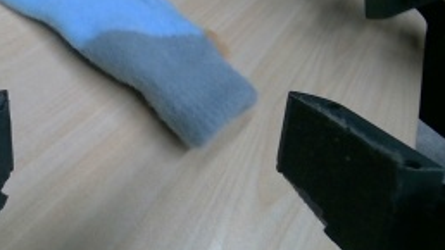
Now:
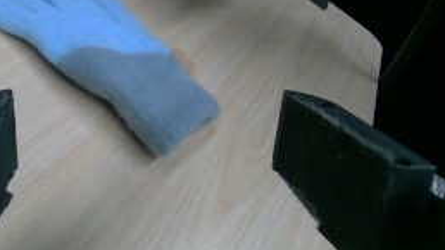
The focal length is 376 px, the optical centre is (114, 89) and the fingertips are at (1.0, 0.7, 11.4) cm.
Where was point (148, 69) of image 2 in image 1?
[179, 54]
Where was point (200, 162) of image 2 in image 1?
[236, 154]
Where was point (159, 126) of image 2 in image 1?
[193, 116]
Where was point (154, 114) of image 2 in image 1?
[187, 103]
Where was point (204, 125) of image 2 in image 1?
[240, 113]
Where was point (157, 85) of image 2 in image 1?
[189, 71]
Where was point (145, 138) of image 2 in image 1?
[178, 130]
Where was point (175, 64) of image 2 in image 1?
[207, 47]
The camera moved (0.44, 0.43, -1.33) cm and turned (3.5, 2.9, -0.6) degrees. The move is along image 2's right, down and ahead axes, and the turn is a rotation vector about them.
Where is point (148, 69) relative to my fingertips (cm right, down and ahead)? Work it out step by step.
Match in image 1: (179, 54)
Lens distortion: small
With the camera's turn undone = (179, 54) rotated by (-3.5, -2.9, 0.6) degrees = (160, 78)
Disparity in x = 160 - 148 = 12 px
Pixels from centre = 160 - 114 = 46 px
Depth = (focal length × move right - pixels from centre × move ahead) / disparity = (376 × 0.44 - 46 × (-1.33)) / 12 = (165.44 - (-61.18)) / 12 = 226.62 / 12 = 18.9 cm
Right of the camera = (x - centre x) × depth / focal length = (148 - 114) × 18.9 / 376 = 1.7 cm
Down from the camera = (y - centre y) × depth / focal length = (69 - 89) × 18.9 / 376 = -1.0 cm
Offset = (right, down, depth) - fingertips = (1.7, -1.0, 18.9) - (1.0, 0.7, 11.4) = (0.7, -1.7, 7.5) cm
Is that point where the fingertips would close? no
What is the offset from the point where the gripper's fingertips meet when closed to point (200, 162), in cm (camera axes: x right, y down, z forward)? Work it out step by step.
Match in image 1: (236, 154)
Lens distortion: small
With the camera's turn undone = (236, 154) rotated by (-3.5, -2.9, 0.6) degrees = (216, 178)
Disparity in x = 216 - 200 = 16 px
Pixels from centre = 216 - 114 = 102 px
Depth = (focal length × move right - pixels from centre × move ahead) / disparity = (376 × 0.44 - 102 × (-1.33)) / 16 = (165.44 - (-135.66)) / 16 = 301.1 / 16 = 18.8 cm
Right of the camera = (x - centre x) × depth / focal length = (200 - 114) × 18.8 / 376 = 4.3 cm
Down from the camera = (y - centre y) × depth / focal length = (162 - 89) × 18.8 / 376 = 3.7 cm
Offset = (right, down, depth) - fingertips = (4.3, 3.7, 18.8) - (1.0, 0.7, 11.4) = (3.3, 3.0, 7.4) cm
Is that point where the fingertips would close? no
